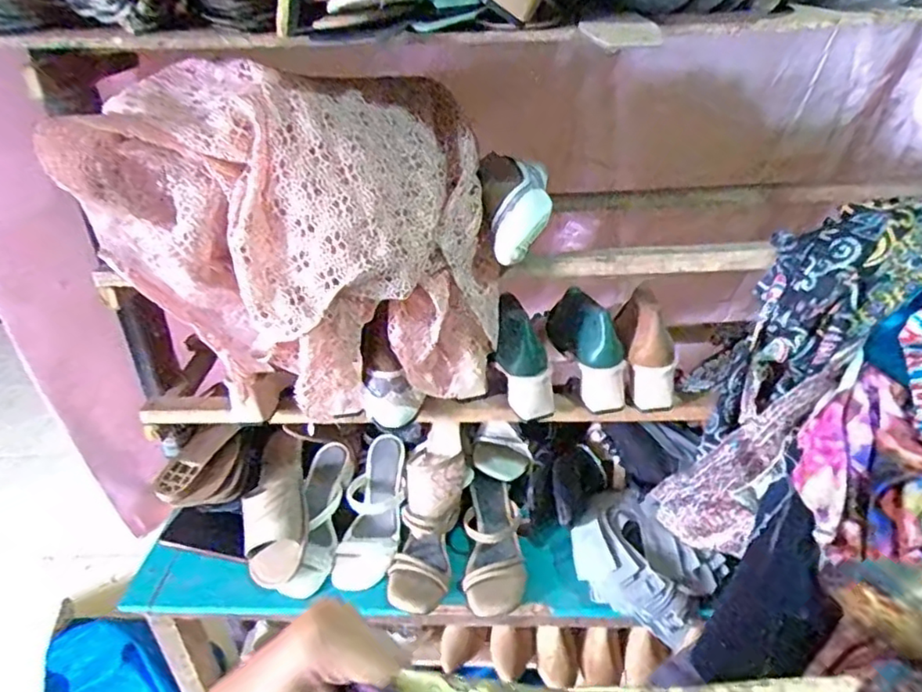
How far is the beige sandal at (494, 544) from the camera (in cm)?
87.5
